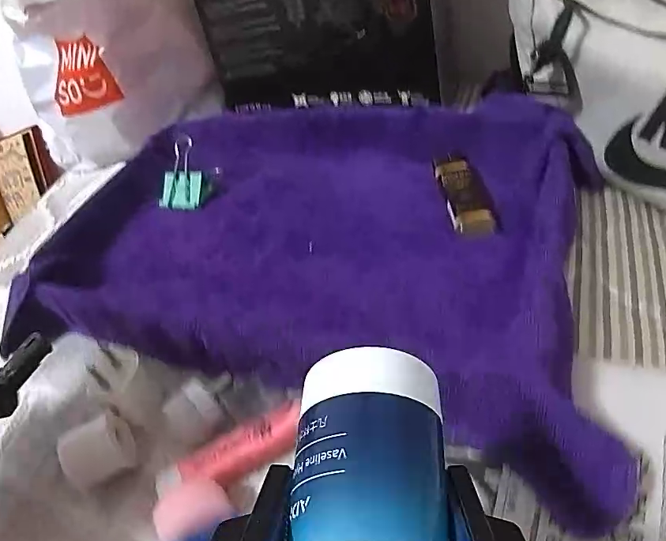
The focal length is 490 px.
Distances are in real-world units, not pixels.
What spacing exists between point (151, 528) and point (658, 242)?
308mm

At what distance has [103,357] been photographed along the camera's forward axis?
0.737ft

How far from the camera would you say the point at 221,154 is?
397 mm

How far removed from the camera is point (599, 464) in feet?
0.443

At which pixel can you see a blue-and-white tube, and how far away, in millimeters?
(366, 514), 83 millimeters

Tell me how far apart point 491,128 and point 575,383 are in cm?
18.5

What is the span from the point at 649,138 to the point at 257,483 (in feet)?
0.894

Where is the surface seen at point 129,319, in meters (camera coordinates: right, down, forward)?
(-0.105, 0.022, 0.235)

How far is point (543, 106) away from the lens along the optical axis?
0.280 m

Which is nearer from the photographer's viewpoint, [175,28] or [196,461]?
[196,461]

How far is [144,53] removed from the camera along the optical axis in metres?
0.391

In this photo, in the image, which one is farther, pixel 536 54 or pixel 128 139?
pixel 128 139

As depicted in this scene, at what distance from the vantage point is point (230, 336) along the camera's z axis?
20.5 cm

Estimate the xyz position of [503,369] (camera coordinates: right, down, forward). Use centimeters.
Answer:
(5.9, 3.3, 15.8)

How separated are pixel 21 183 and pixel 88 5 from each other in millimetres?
572

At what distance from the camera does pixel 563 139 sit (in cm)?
26.4

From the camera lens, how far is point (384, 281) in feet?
0.828

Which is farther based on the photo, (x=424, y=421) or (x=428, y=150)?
(x=428, y=150)
